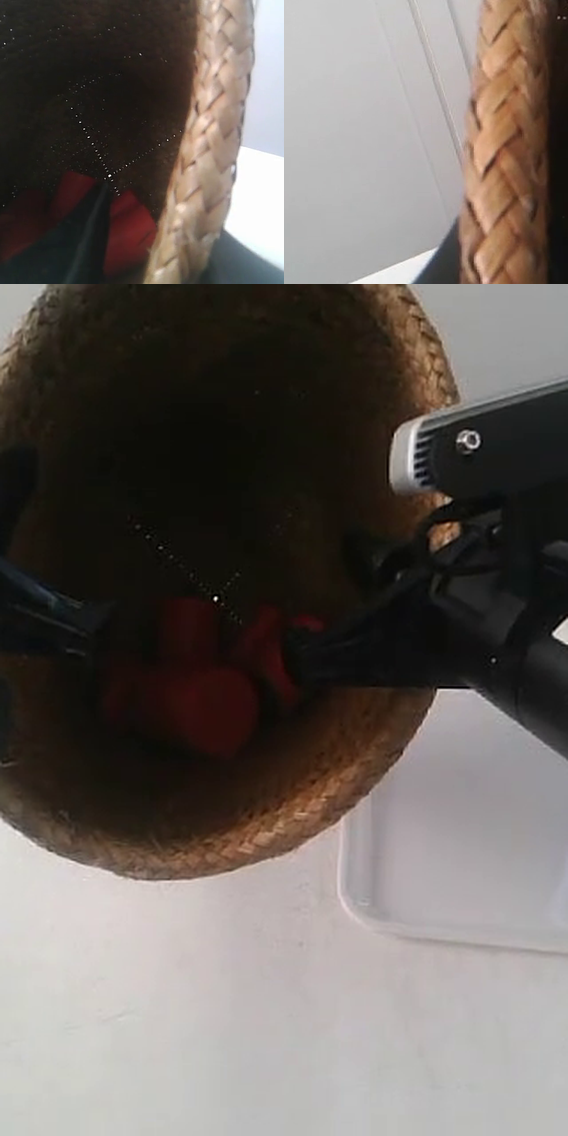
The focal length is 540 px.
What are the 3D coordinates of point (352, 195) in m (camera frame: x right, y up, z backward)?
(-0.134, -0.099, -1.041)

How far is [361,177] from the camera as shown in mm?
1028

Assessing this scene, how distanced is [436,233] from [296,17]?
1.703 ft

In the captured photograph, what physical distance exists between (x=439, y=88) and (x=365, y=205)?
0.27 metres

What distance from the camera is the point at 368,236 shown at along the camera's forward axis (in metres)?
1.09

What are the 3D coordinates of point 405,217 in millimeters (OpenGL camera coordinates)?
(-39, -149, -1097)

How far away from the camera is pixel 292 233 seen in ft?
3.44

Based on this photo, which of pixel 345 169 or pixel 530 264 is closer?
pixel 530 264

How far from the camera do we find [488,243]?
76 mm

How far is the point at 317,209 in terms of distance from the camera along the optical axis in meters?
1.03

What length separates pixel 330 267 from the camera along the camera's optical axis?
110.4cm

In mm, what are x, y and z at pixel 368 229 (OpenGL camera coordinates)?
(-110, -169, -1085)

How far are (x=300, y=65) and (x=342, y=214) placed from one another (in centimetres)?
30.2

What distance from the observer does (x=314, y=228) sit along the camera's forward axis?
3.454 feet

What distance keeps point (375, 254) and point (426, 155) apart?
23.5 cm

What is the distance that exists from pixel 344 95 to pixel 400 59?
0.11 meters

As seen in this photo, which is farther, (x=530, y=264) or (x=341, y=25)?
(x=341, y=25)

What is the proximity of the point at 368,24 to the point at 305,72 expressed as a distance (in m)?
0.13

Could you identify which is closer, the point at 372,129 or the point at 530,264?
the point at 530,264

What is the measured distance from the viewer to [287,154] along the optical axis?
0.97 m

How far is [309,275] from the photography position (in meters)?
1.10
